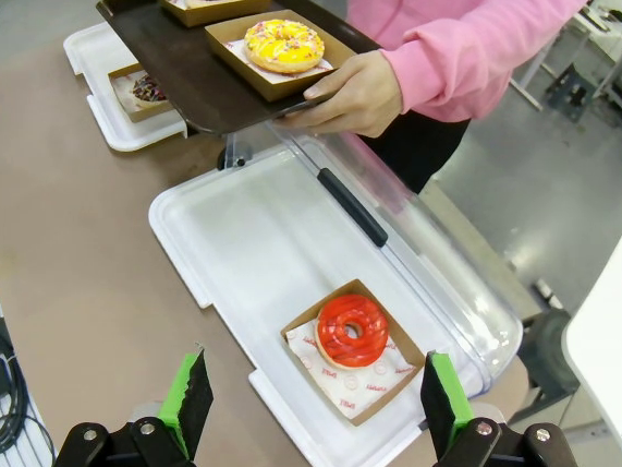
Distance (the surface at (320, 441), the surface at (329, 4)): 125.3 inches
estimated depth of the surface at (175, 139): 24.5 inches
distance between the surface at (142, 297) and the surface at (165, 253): 2.7 inches
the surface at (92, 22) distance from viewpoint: 88.4 inches
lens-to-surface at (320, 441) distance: 16.2 inches
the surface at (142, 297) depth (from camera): 18.6 inches
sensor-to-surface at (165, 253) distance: 20.1 inches
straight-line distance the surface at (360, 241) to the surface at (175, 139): 13.6 inches
